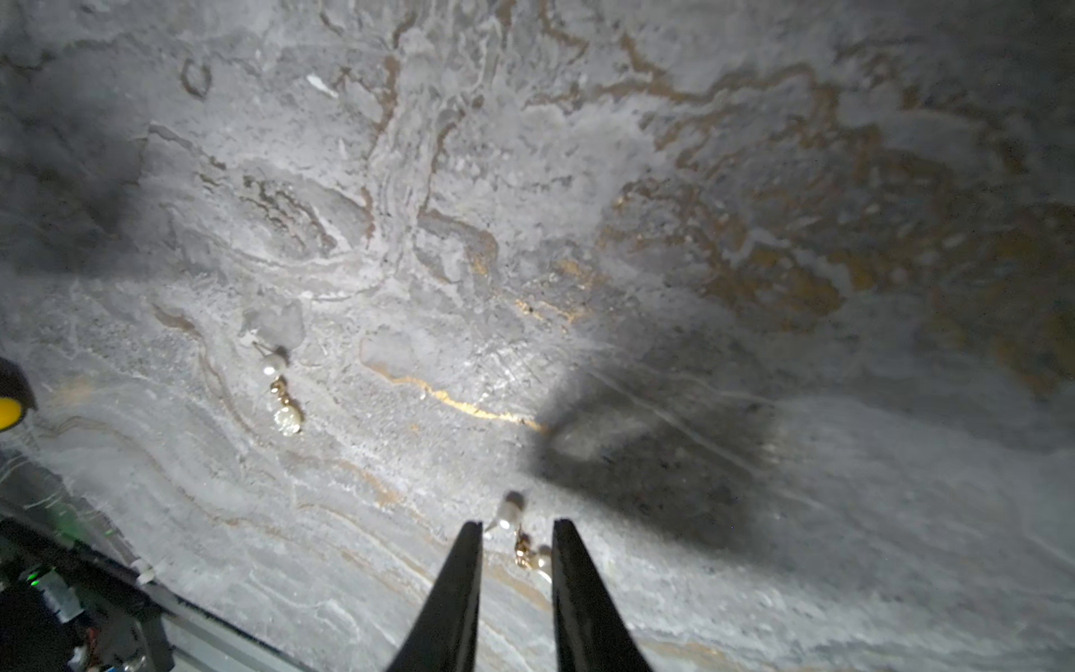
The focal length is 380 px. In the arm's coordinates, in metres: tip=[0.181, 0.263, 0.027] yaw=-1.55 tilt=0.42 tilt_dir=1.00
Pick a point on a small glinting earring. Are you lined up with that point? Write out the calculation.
Small glinting earring: at (289, 418)
Where the gripper would land: (546, 494)
Error right in the image ~ -0.101 m
Error up in the image ~ 0.007 m
Image right, in the arm's axes = (cos(yaw), sin(yaw)) = (cos(-1.55), sin(-1.55)) = (0.021, -1.000)
Image up, in the arm's axes = (-sin(yaw), cos(yaw)) = (1.000, 0.021)
Move = error right * image right + error up * image up = -0.101 * (0.021, -1.000) + 0.007 * (1.000, 0.021) = (0.005, 0.101) m
Goal = tip + move = (0.181, 0.263) + (0.005, 0.101) = (0.186, 0.364) m
Length of the move = sqrt(0.005**2 + 0.101**2) = 0.101 m
Lined up (within 0.02 m)? 0.101 >= 0.02, so no
